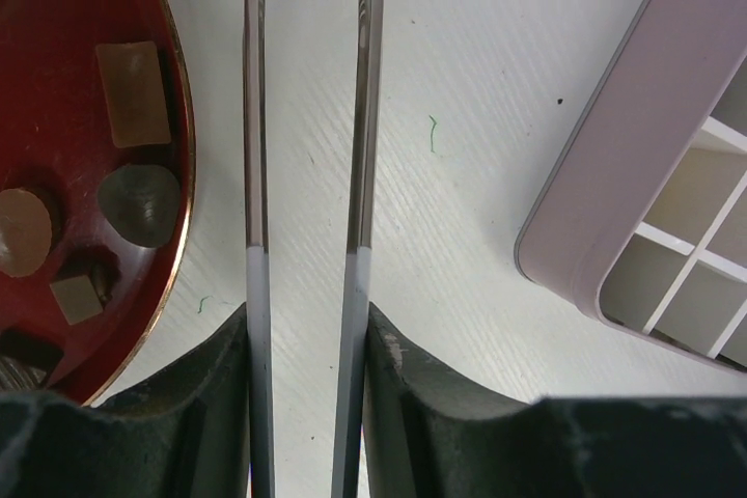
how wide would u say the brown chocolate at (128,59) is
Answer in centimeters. 2.1
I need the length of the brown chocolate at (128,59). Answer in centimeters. 3.5
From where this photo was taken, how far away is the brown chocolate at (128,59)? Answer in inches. 6.3
